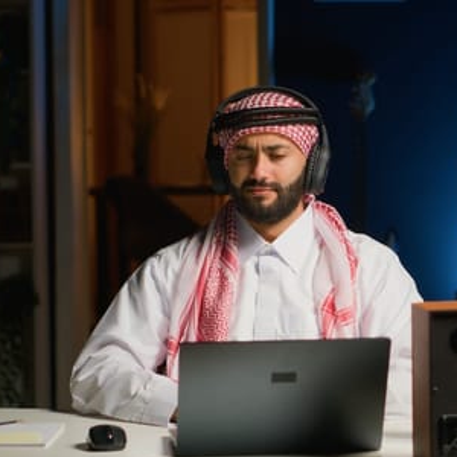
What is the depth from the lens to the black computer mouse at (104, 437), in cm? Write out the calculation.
Edge pixels: (87, 437), (127, 437)
Real size across the line of sight ≈ 7.1 cm
Size in pixels = 127 − 87 = 40 px
Focal length ≈ 1460 px
Distance from the camera = focal length × real size ÷ size in pixels = 1460 × 7.1 ÷ 40 = 259.1 cm
